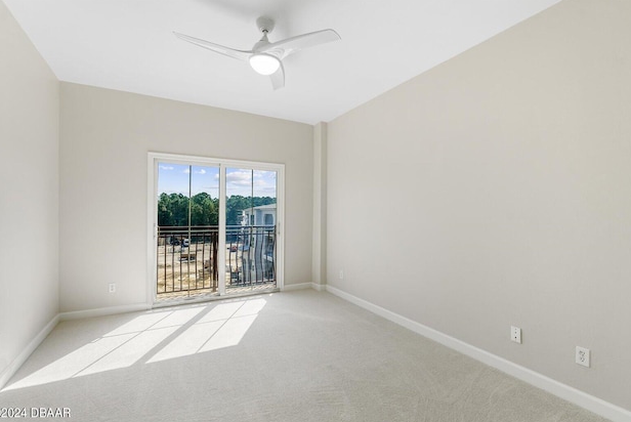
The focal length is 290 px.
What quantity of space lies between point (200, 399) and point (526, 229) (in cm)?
261

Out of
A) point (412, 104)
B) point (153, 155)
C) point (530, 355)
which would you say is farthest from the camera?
point (153, 155)

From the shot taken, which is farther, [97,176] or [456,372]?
[97,176]

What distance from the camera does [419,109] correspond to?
9.98 feet

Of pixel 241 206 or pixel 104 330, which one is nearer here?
pixel 104 330

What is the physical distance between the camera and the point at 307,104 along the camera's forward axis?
13.0 ft

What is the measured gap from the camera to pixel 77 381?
2091mm

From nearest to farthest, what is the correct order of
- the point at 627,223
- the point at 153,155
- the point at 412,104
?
the point at 627,223
the point at 412,104
the point at 153,155

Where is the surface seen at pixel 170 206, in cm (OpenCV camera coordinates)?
(-198, -6, 394)

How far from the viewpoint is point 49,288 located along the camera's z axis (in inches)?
118

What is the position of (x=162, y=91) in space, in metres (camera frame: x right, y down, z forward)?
(-1.90, -1.48, 3.57)

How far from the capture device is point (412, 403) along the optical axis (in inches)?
73.3

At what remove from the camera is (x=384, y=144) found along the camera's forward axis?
11.5ft

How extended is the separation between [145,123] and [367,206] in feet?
9.97

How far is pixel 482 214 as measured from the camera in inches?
95.9

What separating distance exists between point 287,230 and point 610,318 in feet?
12.0

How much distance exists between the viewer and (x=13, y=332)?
2.22m

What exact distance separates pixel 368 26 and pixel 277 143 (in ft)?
8.16

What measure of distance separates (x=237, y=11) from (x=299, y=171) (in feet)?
8.87

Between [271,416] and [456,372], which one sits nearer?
[271,416]

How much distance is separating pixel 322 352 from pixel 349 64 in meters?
2.76

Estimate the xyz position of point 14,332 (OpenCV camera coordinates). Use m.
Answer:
(-2.33, 0.94, 2.23)

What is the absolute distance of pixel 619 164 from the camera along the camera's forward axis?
171cm
